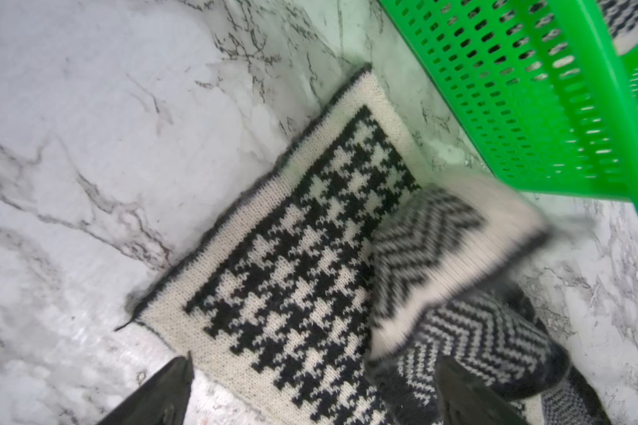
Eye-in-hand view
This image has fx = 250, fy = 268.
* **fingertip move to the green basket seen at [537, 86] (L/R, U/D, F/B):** 0.137 m right, 0.090 m up, 0.104 m forward.
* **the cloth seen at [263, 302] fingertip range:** 0.065 m.
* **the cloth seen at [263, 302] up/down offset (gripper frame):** 0.021 m down.
